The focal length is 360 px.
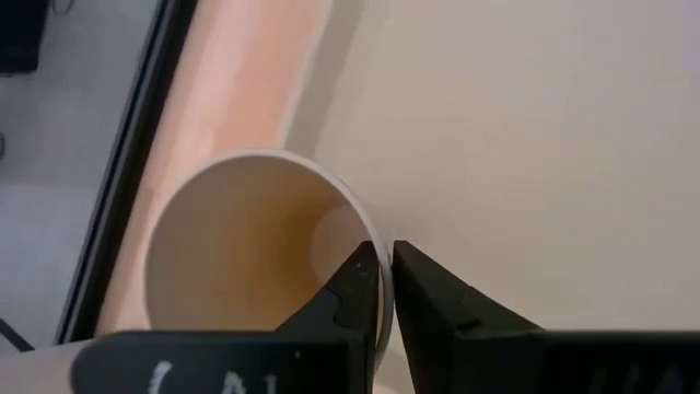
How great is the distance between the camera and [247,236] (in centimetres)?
15.3

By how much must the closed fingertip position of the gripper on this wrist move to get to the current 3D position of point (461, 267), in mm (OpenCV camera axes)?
(54, 20, 100)

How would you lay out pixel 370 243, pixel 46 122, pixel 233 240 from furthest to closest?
pixel 46 122 > pixel 233 240 > pixel 370 243

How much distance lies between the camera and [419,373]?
0.081m

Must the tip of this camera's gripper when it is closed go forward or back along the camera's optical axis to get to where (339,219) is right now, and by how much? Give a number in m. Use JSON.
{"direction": "forward", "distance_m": 0.069}

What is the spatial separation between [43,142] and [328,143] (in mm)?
2223

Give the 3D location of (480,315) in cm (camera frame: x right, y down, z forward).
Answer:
(2.3, 2.0, 6.2)

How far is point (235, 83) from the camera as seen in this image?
281mm

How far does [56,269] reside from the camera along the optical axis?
173.8 cm

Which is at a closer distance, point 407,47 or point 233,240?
point 233,240

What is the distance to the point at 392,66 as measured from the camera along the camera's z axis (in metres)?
0.231

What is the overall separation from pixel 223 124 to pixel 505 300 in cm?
23.9

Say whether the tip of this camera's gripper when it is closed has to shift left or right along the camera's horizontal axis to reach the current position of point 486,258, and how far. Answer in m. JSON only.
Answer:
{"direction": "right", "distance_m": 0.067}

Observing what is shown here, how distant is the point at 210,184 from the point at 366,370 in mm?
87

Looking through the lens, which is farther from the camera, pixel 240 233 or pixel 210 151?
pixel 210 151

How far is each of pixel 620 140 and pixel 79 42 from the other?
2.293 metres

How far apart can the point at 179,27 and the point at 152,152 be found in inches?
4.33

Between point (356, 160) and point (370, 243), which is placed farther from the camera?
point (356, 160)

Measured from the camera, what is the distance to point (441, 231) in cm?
21.4

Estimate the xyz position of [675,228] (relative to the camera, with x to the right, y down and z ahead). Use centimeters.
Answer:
(16.0, 1.3, 17.4)

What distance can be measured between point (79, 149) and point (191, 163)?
6.062 feet

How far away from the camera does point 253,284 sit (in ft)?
0.520

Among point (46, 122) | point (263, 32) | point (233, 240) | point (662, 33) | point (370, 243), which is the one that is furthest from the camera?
point (46, 122)

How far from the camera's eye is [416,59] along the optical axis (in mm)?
226

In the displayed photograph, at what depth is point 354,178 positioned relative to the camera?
0.776ft

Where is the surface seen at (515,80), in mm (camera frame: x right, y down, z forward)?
(93, -69, 202)

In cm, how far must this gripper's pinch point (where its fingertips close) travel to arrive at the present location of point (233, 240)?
7.1
